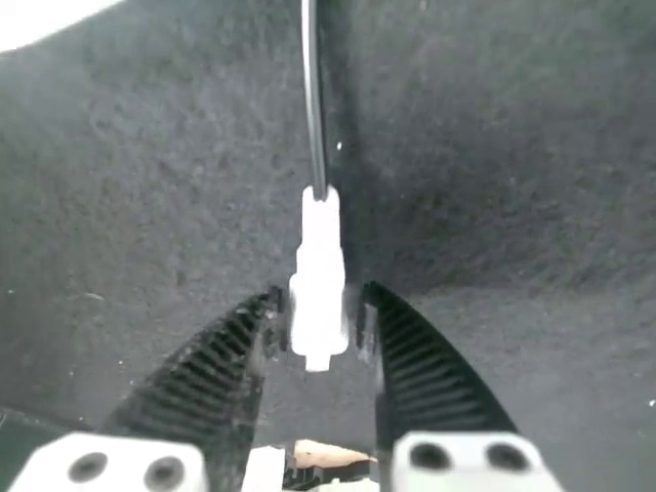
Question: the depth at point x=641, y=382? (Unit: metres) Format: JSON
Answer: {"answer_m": 0.151}

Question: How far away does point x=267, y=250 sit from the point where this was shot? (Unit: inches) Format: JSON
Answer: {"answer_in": 4.8}

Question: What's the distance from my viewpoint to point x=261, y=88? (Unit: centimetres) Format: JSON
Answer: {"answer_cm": 9.2}

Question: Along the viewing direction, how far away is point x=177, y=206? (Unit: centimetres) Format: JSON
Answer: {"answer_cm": 11.4}

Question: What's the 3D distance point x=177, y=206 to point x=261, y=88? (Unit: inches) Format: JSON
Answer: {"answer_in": 1.5}

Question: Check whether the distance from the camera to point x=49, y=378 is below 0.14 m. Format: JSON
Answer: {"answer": false}

